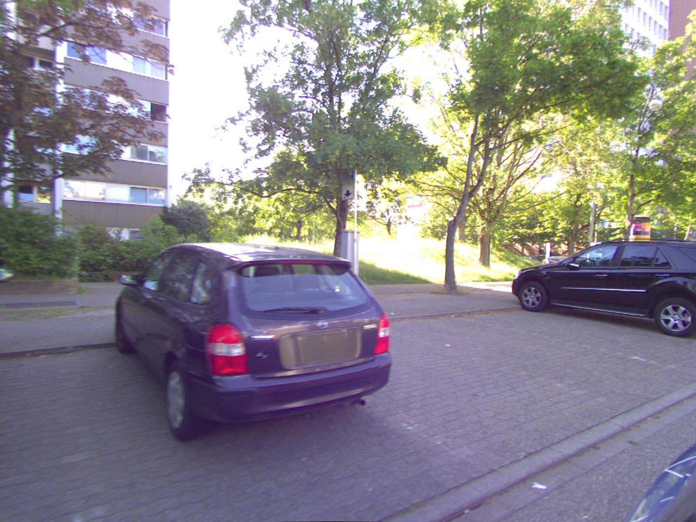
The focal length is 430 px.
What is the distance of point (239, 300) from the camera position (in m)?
3.38

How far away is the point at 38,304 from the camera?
25.7ft

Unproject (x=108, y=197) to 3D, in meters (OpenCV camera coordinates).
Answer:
(-16.30, -4.18, 28.80)

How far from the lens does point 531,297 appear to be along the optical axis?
10756 millimetres

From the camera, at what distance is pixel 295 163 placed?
47.1ft

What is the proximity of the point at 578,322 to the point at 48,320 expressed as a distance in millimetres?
9580

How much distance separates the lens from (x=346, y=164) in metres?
12.0

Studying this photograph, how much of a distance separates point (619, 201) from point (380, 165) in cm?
1782

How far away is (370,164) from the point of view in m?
11.7

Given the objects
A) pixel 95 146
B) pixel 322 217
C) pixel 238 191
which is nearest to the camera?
pixel 95 146

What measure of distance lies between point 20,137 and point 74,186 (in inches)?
714

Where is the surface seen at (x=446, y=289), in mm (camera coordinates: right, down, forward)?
(2919, 822, 13020)

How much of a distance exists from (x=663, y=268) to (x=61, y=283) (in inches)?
500

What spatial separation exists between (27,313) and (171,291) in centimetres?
478

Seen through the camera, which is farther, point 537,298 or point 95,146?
point 95,146

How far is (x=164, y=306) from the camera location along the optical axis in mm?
3551

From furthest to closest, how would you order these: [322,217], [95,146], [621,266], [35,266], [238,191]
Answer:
[322,217] > [238,191] > [95,146] > [35,266] > [621,266]

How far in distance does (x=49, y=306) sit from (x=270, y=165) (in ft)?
35.1

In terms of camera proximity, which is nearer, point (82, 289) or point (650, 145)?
point (82, 289)

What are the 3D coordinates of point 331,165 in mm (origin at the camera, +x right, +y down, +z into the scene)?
(-405, -2225, 10368)

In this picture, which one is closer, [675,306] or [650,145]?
[675,306]

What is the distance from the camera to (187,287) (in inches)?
134

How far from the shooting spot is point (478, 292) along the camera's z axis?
42.9ft
